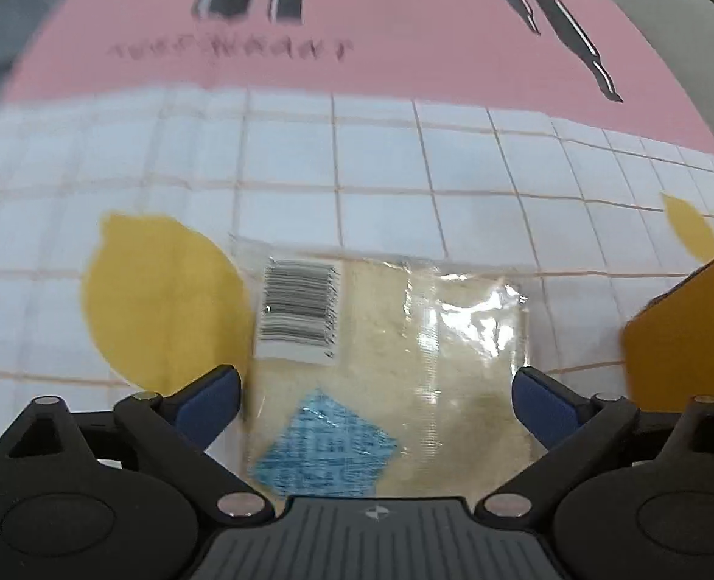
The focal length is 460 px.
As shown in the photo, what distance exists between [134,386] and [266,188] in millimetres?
110

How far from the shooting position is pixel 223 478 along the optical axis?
0.07 metres

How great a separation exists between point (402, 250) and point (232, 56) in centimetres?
16.9

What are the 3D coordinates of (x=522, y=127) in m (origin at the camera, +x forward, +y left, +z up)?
(0.260, -0.104, 0.102)

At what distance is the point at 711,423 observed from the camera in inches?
2.77

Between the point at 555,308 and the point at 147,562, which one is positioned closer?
the point at 147,562

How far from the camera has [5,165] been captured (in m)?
0.20

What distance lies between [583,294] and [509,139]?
105 mm

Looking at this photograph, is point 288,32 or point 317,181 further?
point 288,32

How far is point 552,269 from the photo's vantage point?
0.22m

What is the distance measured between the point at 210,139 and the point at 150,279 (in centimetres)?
8.4

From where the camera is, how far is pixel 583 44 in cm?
33.4

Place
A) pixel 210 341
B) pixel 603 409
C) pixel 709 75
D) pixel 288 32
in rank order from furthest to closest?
pixel 709 75 > pixel 288 32 > pixel 210 341 > pixel 603 409

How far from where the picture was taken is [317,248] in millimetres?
202

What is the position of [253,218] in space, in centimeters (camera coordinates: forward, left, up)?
(20.4, 4.8, 3.3)

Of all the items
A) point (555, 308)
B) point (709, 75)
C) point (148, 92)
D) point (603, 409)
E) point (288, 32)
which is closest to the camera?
point (603, 409)

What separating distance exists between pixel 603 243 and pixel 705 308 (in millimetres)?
91

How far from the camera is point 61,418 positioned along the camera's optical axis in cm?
7.8

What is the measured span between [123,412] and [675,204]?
0.33 m

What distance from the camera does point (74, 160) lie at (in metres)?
0.20

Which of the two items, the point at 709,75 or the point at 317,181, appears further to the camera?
the point at 709,75

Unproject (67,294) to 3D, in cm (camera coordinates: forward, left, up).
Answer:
(17.5, 13.0, -0.4)

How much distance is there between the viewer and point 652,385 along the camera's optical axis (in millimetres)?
177
